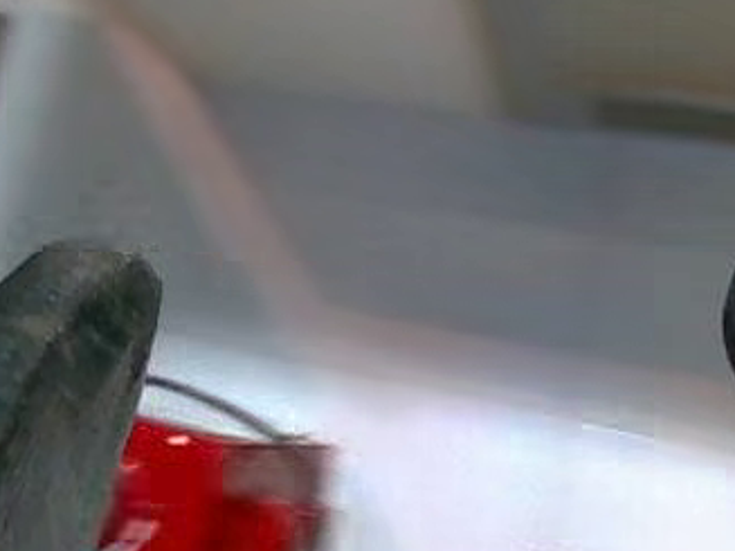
Of the surface at x=374, y=464 and the surface at x=122, y=95, the shallower in depth is the surface at x=374, y=464.
Of the surface at x=479, y=3 and the surface at x=223, y=138, the shallower in depth is the surface at x=479, y=3.
Of the surface at x=403, y=178 and the surface at x=7, y=509, the shallower in depth is the surface at x=7, y=509.
Looking through the camera, the surface at x=118, y=545 is about 0.542 meters away.
The surface at x=223, y=138 lies at a distance from the surface at x=374, y=464 of about 0.329 meters.
